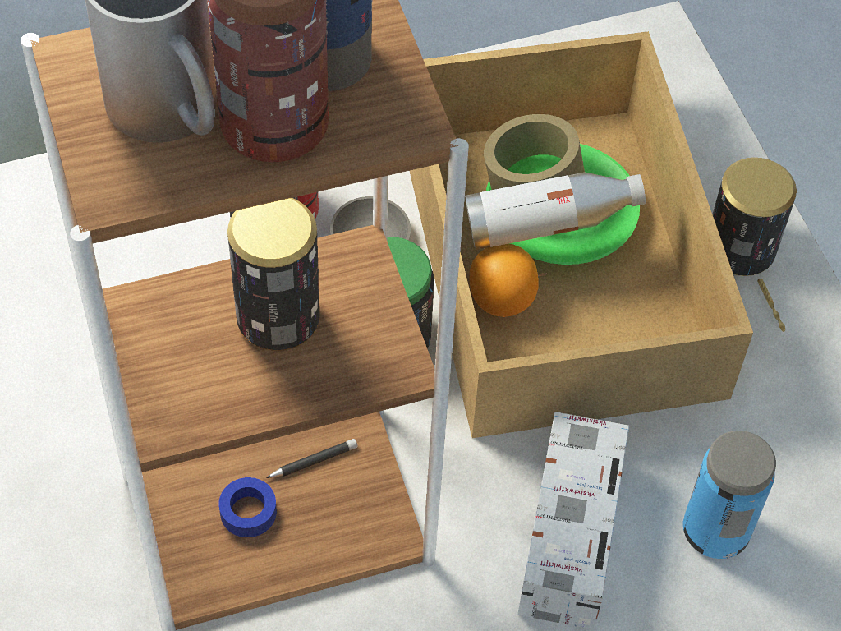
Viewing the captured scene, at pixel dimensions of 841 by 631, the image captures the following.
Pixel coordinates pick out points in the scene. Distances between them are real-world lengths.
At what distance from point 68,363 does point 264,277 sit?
1.644 ft

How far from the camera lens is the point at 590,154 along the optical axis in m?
1.868

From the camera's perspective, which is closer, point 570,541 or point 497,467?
point 570,541

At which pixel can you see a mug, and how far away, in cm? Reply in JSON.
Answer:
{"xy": [155, 66], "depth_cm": 106.0}

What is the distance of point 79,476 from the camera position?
5.466 ft

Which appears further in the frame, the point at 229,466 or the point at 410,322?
the point at 229,466

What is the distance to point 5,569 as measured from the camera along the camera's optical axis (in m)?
1.610

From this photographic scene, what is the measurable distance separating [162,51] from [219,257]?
768 mm

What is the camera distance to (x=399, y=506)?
1.642 meters

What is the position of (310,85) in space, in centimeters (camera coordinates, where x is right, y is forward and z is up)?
(-6.6, 106.1, 13.9)

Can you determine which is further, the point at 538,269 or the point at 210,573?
the point at 538,269

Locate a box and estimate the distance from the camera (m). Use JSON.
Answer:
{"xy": [574, 521], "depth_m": 1.577}

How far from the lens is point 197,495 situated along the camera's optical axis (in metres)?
1.642

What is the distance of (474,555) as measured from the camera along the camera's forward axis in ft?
5.355

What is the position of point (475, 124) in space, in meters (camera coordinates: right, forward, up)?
(0.060, 1.897, 0.205)

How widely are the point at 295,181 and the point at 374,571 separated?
599mm

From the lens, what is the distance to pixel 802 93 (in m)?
2.948

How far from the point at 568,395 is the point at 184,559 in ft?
1.277

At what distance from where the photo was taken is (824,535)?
165.4cm
